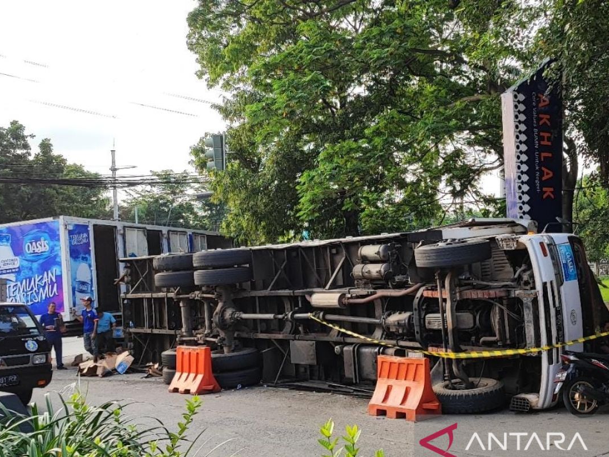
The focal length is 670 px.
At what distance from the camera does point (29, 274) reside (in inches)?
670

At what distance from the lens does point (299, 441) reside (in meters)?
7.29

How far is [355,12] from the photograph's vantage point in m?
17.5

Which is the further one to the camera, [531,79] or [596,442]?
[531,79]

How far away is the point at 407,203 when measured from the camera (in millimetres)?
15934

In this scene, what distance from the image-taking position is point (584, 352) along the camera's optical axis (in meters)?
8.14

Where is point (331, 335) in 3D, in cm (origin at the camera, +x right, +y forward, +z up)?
(42, 1038, -165)

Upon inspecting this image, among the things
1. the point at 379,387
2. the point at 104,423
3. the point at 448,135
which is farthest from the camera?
the point at 448,135

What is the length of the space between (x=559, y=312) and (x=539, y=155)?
402cm

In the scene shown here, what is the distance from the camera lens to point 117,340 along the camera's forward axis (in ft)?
52.8

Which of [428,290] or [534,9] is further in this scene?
[534,9]

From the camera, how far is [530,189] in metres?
11.0

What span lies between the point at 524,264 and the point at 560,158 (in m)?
4.00

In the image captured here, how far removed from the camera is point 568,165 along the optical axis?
46.8 ft

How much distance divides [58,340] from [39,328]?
196 inches

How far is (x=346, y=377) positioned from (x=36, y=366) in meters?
4.94

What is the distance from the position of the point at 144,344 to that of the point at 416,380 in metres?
8.15

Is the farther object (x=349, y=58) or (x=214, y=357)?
(x=349, y=58)

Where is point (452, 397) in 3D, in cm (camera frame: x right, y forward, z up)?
(177, 802, -202)

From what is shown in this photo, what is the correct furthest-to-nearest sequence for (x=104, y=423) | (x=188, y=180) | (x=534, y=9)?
(x=188, y=180), (x=534, y=9), (x=104, y=423)

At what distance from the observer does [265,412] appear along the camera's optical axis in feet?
29.5

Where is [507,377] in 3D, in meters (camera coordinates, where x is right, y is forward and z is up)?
(2.60, 8.57, -1.90)

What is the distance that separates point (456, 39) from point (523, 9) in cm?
432
